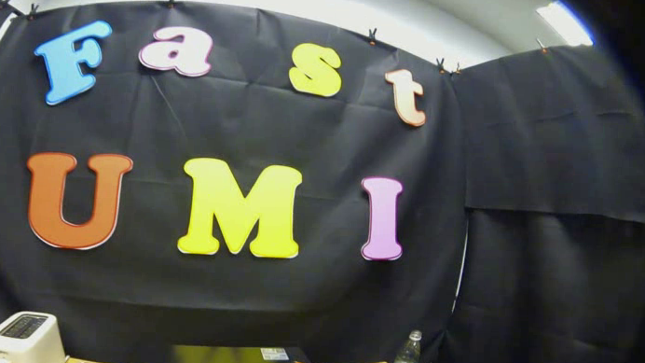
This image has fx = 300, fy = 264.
Input: depth check: pixel (332, 216) vs pixel (480, 184), which is farther
Reply in plain English.
Output: Between pixel (332, 216) and pixel (480, 184), the more distant from the lens is pixel (480, 184).
Input: need distance pixel (480, 184) to pixel (366, 100)
Reply in plain English.
Output: In the real scene, pixel (480, 184) and pixel (366, 100) are separated by 20.2 inches, point to point.
Input: How far does the camera sit from pixel (34, 286)? Reply in plain English.
Output: Measured from the camera, pixel (34, 286) is 16.7 inches away.
Input: Pixel (237, 179) or pixel (366, 100), which one's closer? Reply in plain English.
Output: The nearer to the camera, of pixel (366, 100) and pixel (237, 179), is pixel (237, 179).
